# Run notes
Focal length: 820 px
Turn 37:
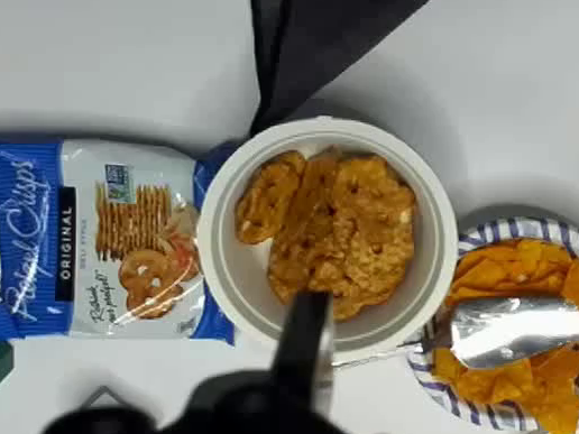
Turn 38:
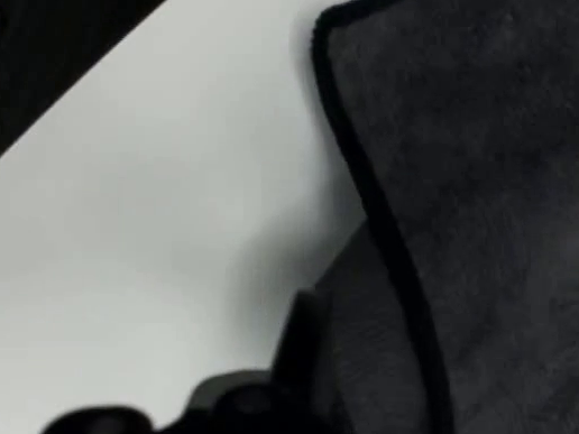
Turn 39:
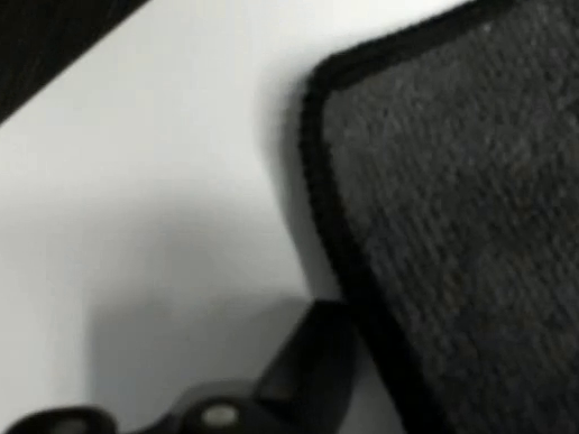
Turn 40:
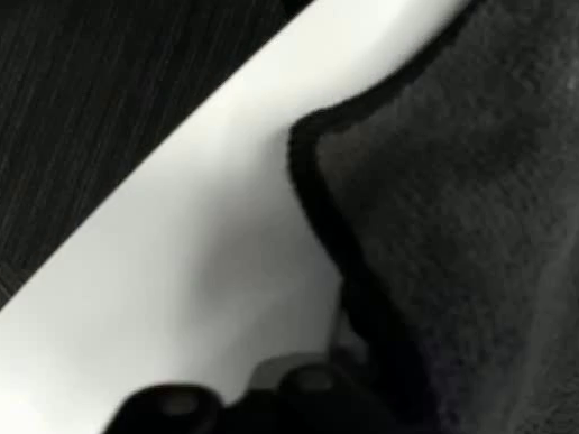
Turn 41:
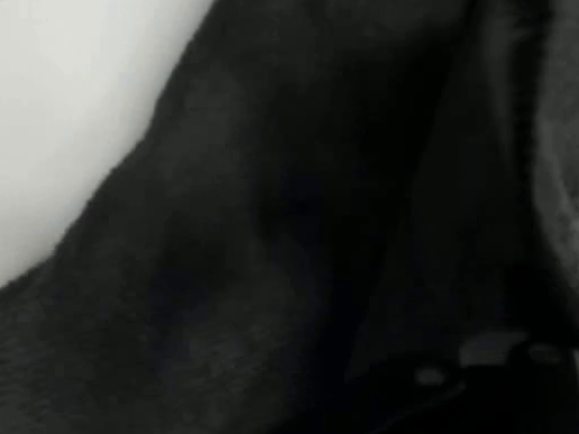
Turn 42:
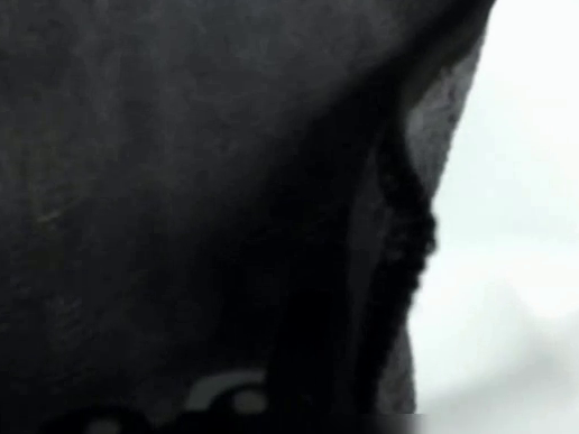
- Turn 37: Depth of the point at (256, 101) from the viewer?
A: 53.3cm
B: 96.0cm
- A
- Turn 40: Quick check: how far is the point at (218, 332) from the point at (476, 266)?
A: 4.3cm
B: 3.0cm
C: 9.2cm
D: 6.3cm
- D
